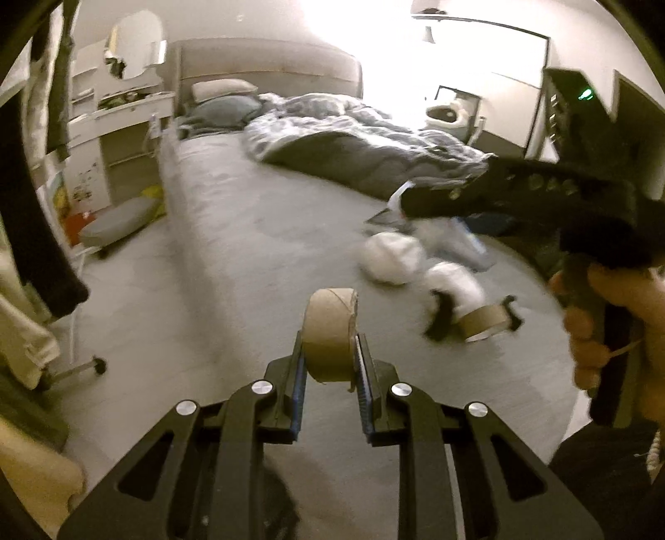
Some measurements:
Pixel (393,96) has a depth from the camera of 200.5 cm.
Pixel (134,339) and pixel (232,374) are 63.1 cm apart.
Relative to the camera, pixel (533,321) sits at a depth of 25.8 cm.
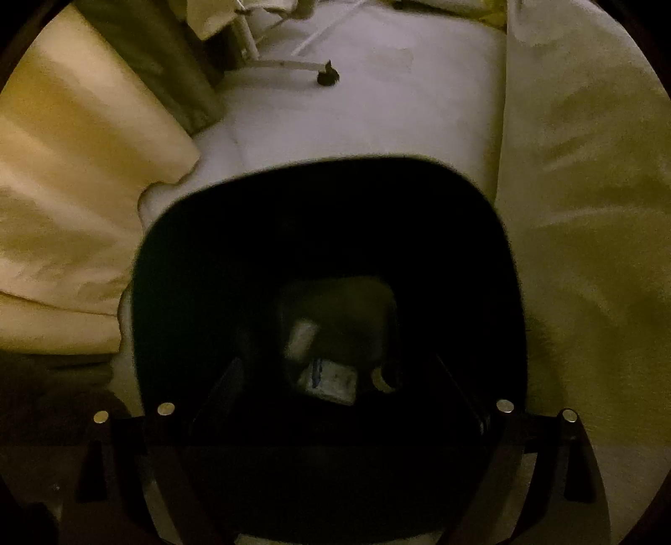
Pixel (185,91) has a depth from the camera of 33.4 cm.
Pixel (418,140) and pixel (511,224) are 29.0 cm apart.
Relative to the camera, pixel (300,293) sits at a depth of 36.2 cm.
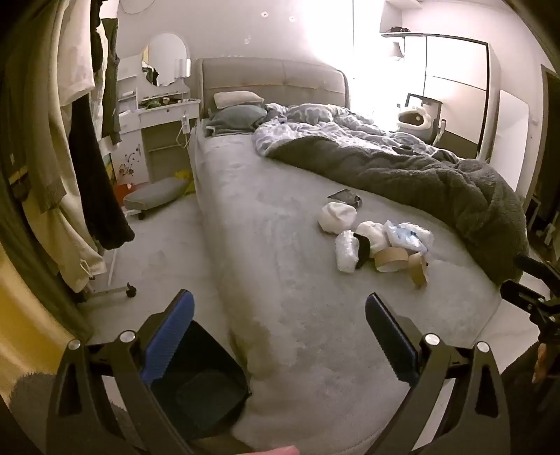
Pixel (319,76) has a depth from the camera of 169.5 cm.
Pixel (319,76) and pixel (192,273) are 206.3 cm apart.
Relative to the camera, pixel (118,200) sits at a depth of 128.0 cm.
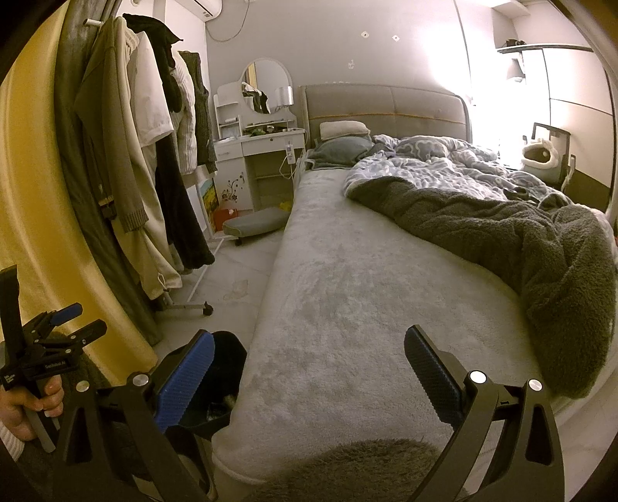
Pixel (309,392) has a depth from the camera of 24.0 cm.
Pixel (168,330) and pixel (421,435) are 106.5 cm apart.
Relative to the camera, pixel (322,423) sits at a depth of 20.4 cm.
